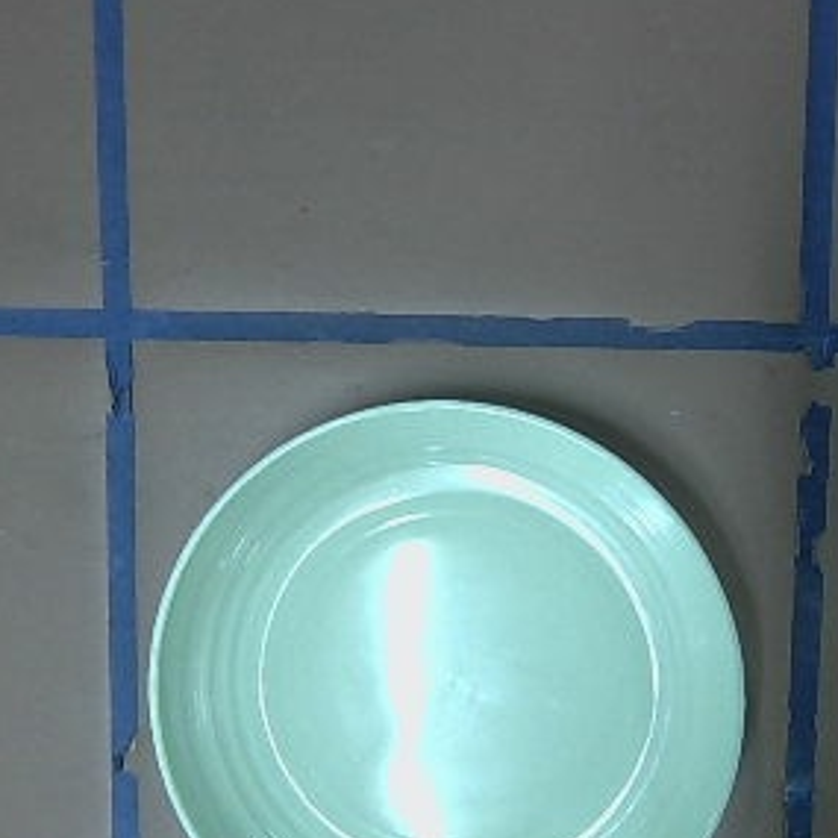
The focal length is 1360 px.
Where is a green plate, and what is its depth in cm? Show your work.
Position in the image: (451, 695)
Endpoints: (148, 695), (745, 695)
Size in pixels = 745 − 148 = 597 px
Actual size ≈ 21.0 cm
Distance = focal length × actual size ÷ size in pixels = 1360 × 21.0 ÷ 597 = 47.8 cm
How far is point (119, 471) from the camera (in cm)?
48.7
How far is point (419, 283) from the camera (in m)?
0.472
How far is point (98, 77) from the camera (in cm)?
47.0
